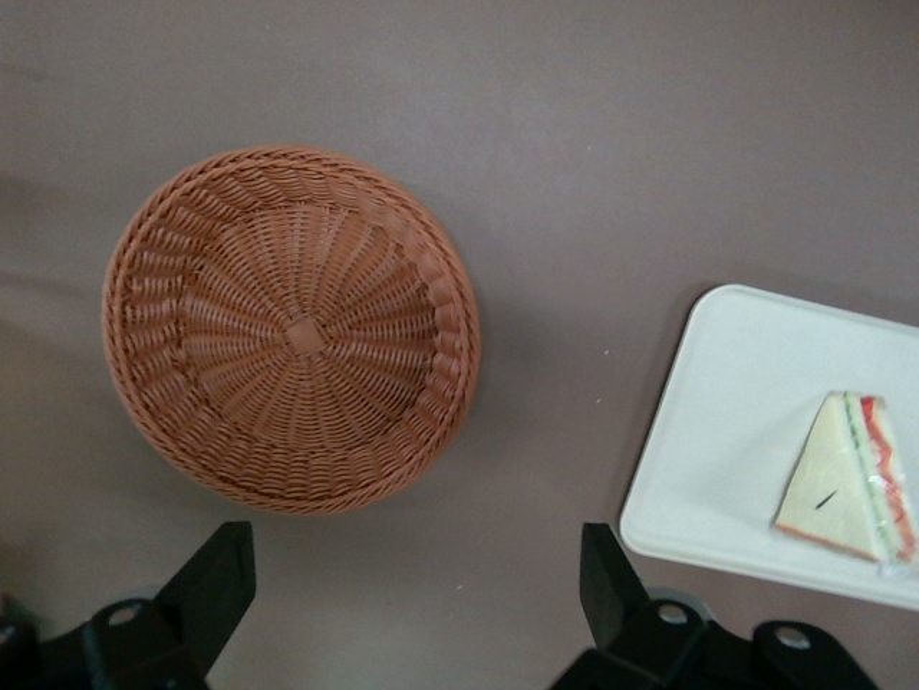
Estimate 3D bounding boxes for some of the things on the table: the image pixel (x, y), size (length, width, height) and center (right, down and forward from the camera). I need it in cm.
1. brown wicker basket: [290, 329]; [28.3, 27.9, 5.8]; [-12.9, -0.8, 45.8] cm

